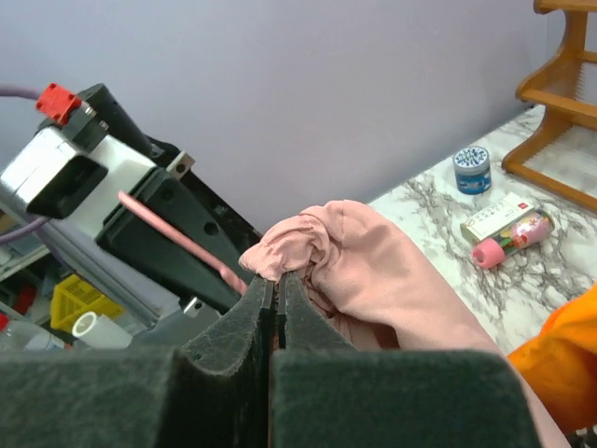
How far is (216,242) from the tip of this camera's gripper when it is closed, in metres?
0.10

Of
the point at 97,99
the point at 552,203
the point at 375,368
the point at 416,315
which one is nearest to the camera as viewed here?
the point at 375,368

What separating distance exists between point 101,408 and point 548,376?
29.7 centimetres

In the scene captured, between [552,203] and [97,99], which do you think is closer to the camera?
[97,99]

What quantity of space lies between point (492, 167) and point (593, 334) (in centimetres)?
66.3

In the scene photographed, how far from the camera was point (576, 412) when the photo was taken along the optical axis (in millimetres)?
274

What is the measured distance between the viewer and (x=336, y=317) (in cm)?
15.8

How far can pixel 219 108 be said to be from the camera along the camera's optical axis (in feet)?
2.32

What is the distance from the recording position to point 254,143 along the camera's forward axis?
0.77 meters

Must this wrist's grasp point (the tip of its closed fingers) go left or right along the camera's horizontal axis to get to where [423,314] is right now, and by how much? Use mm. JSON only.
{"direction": "right", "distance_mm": 52}

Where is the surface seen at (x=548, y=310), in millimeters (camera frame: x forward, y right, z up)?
(591, 368, -127)

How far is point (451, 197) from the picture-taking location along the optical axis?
2.649 feet

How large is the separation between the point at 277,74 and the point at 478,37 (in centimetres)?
41.8

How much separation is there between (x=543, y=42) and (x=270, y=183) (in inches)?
25.89

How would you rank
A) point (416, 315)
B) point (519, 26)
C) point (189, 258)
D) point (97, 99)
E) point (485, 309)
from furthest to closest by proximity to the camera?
point (519, 26) → point (485, 309) → point (97, 99) → point (189, 258) → point (416, 315)

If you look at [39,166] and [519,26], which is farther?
[519,26]

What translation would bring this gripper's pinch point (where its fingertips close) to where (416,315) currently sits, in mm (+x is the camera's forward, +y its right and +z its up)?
(-2, 49, -13)

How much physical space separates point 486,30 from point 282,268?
85.9cm

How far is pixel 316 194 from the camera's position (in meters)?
0.88

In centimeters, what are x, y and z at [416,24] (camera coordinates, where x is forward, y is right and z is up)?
(74.3, 21.7, 36.7)

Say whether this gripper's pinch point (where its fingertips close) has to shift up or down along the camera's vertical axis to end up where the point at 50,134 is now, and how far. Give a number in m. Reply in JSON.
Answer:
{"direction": "up", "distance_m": 0.065}

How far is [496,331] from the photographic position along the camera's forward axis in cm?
59.8

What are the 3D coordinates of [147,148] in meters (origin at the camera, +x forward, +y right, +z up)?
(0.305, -0.114, 0.057)

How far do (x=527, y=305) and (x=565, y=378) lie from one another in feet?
1.31

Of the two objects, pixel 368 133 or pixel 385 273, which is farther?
pixel 368 133

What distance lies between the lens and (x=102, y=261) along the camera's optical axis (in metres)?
0.78

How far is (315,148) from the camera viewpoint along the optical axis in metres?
0.82
